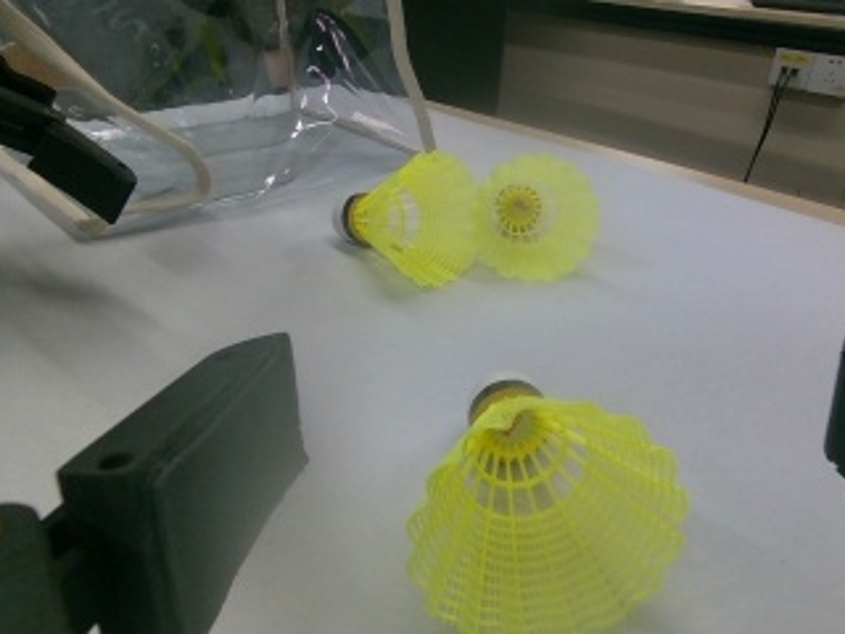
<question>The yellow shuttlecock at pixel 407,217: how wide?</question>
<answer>2.3 inches</answer>
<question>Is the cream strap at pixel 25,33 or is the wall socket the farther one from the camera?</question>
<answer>the wall socket</answer>
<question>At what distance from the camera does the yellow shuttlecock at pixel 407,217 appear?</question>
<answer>11.6 inches</answer>
